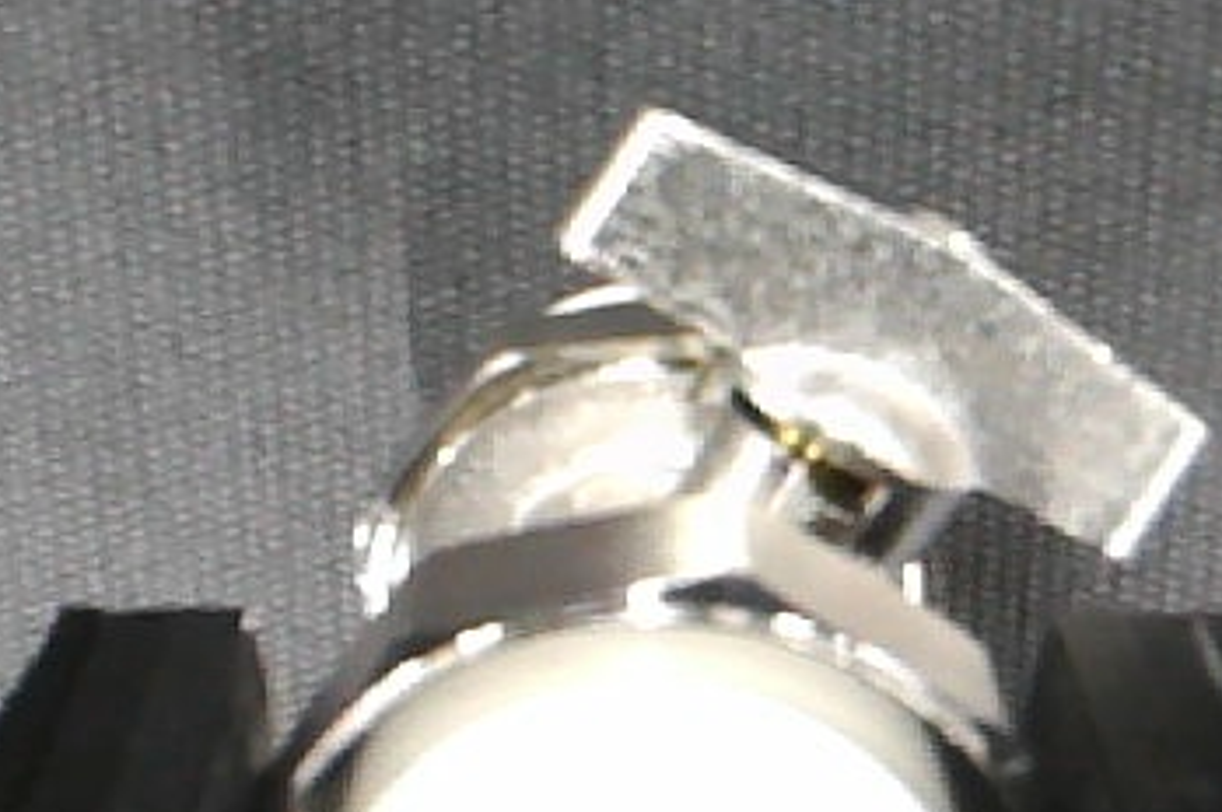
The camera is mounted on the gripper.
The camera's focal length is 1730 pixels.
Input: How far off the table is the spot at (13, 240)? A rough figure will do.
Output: Its height is 0 mm.
